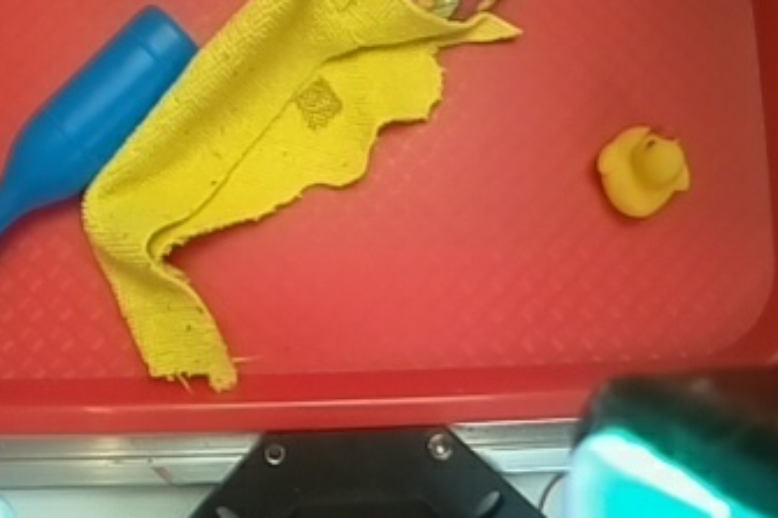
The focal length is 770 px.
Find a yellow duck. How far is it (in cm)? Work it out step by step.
Position in the image: (642, 168)
Edge pixels: (604, 195), (679, 145)
Size in pixels = sqrt((679 - 604)**2 + (195 - 145)**2) = 90 px
True size ~ 3.2 cm
Distance from the camera = focal length * true size / size in pixels = 770 * 3.2 / 90 = 27.4 cm
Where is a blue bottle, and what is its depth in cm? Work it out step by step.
Position in the image: (77, 128)
Edge pixels: (40, 111), (103, 166)
Size in pixels = sqrt((103 - 40)**2 + (166 - 111)**2) = 84 px
True size ~ 3.0 cm
Distance from the camera = focal length * true size / size in pixels = 770 * 3.0 / 84 = 27.5 cm
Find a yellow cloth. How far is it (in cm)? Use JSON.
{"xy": [258, 128], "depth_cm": 28.3}
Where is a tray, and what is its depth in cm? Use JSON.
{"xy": [293, 349], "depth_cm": 28.5}
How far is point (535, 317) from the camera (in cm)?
28.7
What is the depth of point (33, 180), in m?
0.269
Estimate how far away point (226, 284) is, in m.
0.286
